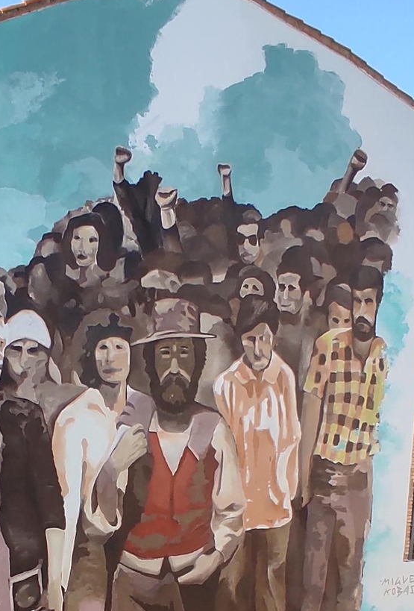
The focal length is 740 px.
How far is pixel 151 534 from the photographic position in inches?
378

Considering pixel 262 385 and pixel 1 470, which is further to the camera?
pixel 262 385

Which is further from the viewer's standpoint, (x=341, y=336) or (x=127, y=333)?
(x=341, y=336)

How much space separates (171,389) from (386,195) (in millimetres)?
4448

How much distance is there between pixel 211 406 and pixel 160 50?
4.62m

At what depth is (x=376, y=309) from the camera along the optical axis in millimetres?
11507

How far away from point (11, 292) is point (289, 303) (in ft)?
13.2

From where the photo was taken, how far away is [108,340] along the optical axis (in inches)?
365

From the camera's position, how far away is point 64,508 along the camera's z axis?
8.98 metres

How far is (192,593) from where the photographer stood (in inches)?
390

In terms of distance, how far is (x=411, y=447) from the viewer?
1201 cm

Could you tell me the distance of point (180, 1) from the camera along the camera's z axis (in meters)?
9.83

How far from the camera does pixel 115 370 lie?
9.32 m

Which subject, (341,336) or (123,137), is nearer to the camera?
(123,137)

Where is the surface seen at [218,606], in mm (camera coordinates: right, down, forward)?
(167, 4227, 10119)

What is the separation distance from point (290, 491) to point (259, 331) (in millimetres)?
2402

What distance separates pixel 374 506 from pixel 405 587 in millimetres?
1504

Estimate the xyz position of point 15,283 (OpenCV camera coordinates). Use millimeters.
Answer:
(-2291, -257, 8653)

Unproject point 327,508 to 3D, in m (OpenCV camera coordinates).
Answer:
(1.76, 3.04, 11.13)

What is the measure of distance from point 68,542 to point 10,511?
0.91 meters

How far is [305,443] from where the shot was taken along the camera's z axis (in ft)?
35.7
